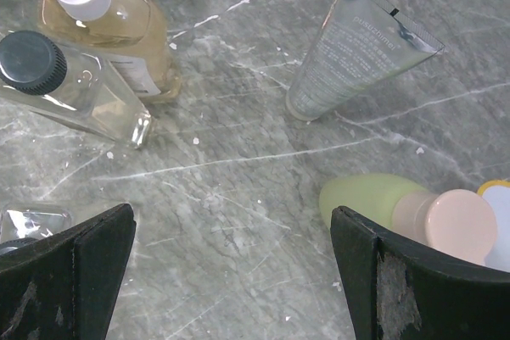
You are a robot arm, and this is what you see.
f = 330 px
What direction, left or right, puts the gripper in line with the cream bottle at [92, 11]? Left.
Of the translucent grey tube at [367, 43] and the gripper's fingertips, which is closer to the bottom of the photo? The gripper's fingertips.
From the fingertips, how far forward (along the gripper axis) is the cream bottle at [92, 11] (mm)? 124 millimeters.
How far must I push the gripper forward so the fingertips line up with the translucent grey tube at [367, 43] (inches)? 5.1 inches.
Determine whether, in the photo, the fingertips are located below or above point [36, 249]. Above.
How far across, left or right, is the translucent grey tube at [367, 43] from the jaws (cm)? Right: 8.7 centimeters.
